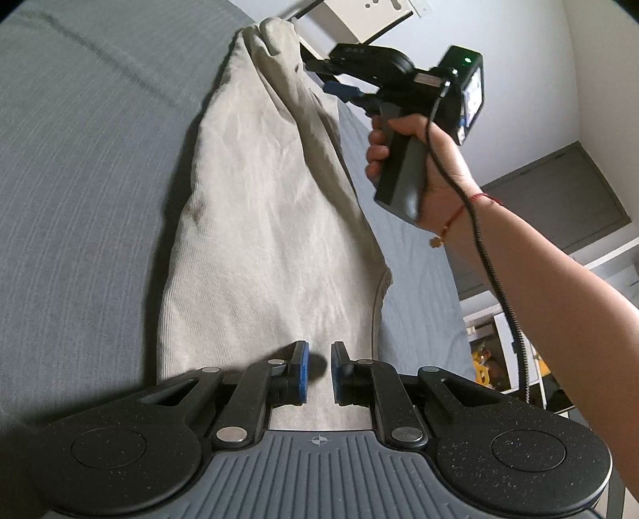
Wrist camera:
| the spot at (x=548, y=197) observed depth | 196 centimeters |
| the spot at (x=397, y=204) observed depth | 25 centimeters |
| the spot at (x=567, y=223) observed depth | 182 centimeters |
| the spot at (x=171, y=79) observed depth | 19 centimeters |
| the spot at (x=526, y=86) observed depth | 140 centimeters |
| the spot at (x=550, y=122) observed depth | 165 centimeters |
